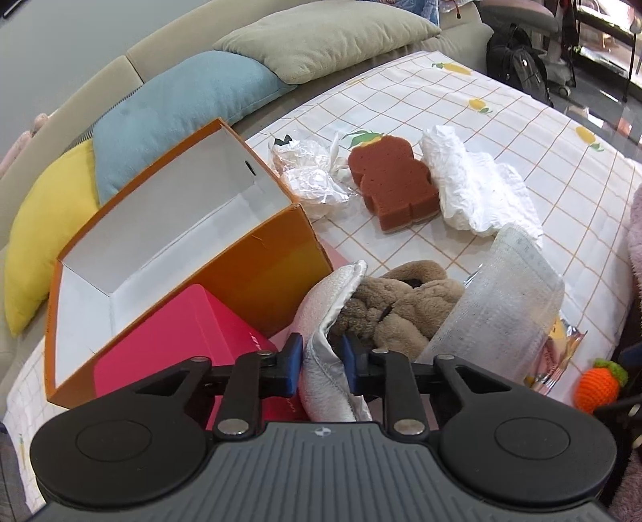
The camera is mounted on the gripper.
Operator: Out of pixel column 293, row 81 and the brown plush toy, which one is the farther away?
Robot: Pixel column 293, row 81
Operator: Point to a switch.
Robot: Not in this picture
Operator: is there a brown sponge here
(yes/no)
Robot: Yes
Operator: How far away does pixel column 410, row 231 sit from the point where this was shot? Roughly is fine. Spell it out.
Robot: Thirty centimetres
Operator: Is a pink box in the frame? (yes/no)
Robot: Yes
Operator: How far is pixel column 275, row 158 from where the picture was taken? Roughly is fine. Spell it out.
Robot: Thirty-two centimetres
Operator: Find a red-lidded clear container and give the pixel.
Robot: No red-lidded clear container in view
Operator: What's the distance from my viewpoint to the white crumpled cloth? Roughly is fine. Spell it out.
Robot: Twenty-six centimetres
